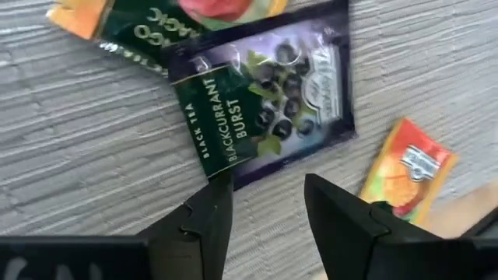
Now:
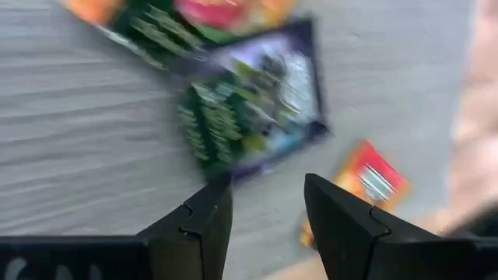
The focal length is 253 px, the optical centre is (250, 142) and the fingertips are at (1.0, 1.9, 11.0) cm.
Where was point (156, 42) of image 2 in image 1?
[155, 45]
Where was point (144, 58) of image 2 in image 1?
[143, 65]
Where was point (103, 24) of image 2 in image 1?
[92, 33]
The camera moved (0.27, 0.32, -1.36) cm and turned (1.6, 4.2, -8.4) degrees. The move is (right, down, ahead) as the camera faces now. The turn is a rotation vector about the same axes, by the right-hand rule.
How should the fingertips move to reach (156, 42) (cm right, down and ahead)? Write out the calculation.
Match in image 1: (155, 45)
Lens distortion: small
Corrected for the turn = (155, 45) rotated by (-1.6, -4.2, 8.4) degrees = (150, 36)
Parallax in x = 150 − 156 = -6 px, too small to triangulate
Depth ≈ 10.0 cm
Right of the camera = (x − centre x) × depth ÷ focal length = (156 − 250) × 10.0 ÷ 253 = -3.7 cm
Down from the camera = (y − centre y) × depth ÷ focal length = (42 − 142) × 10.0 ÷ 253 = -4.0 cm
From the fingertips = (right, down, depth) − fingertips = (-3.7, -4.0, 10.0) − (1.0, 1.9, 11.0) = (-4.7, -5.9, -1.0) cm
If I closed now, would that point be between the fingertips? no
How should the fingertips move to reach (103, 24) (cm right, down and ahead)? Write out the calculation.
Match in image 1: (92, 33)
Lens distortion: small
Corrected for the turn = (92, 33) rotated by (-1.6, -4.2, 8.4) degrees = (85, 12)
Parallax in x = 85 − 103 = -18 px
Pixels from centre = 85 − 250 = -165 px
Depth = (focal length × move right − pixels from centre × move ahead) ÷ parallax = (253 × 0.27 − (-165) × (-1.36)) ÷ (-18) = (68.31 − 224.4) ÷ (-18) = -156.09 ÷ (-18) = 8.7 cm
Right of the camera = (x − centre x) × depth ÷ focal length = (103 − 250) × 8.7 ÷ 253 = -5.1 cm
Down from the camera = (y − centre y) × depth ÷ focal length = (24 − 142) × 8.7 ÷ 253 = -4.1 cm
From the fingertips = (right, down, depth) − fingertips = (-5.1, -4.1, 8.7) − (1.0, 1.9, 11.0) = (-6.1, -6.0, -2.3) cm
If I closed now, would that point be between the fingertips? no
